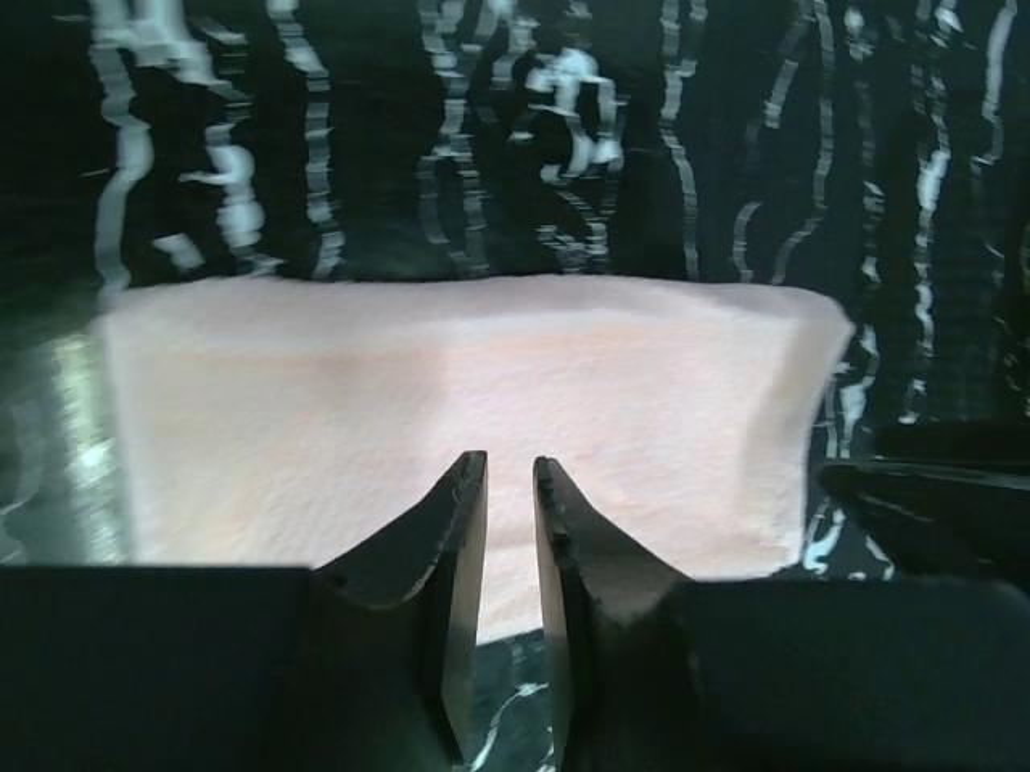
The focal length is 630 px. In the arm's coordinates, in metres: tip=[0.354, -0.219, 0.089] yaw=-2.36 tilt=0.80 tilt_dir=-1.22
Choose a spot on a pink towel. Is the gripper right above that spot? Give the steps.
Pink towel: pixel (287, 410)
Going straight down, the gripper lands at: (427, 415)
Gap right in the image ~ -0.046 m
Gap up in the image ~ 0.005 m
Image right, in the arm's axes = (cos(yaw), sin(yaw)) = (cos(-2.36), sin(-2.36)) = (-0.710, -0.704)
Image up, in the arm's axes = (-sin(yaw), cos(yaw)) = (0.704, -0.710)
Move = gap right * image right + gap up * image up = -0.046 * (-0.710, -0.704) + 0.005 * (0.704, -0.710) = (0.036, 0.029) m
New position = tip + move = (0.354, -0.219) + (0.036, 0.029) = (0.390, -0.190) m
Length of the move = sqrt(0.036**2 + 0.029**2) = 0.046 m
Lined up (within 0.02 m)? 0.046 >= 0.02, so no
